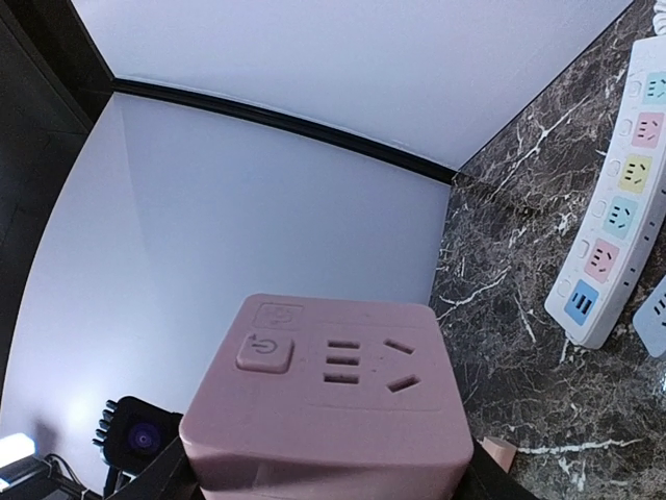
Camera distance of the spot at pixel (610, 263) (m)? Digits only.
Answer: 0.235
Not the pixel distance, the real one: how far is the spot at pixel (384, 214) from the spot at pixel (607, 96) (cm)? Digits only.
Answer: 56.0
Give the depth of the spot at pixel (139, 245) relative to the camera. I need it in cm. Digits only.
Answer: 73.6
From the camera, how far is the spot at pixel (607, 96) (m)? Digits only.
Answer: 0.298
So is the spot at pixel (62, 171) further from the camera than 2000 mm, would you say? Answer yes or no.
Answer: Yes
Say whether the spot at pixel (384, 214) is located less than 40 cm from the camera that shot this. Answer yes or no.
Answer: No
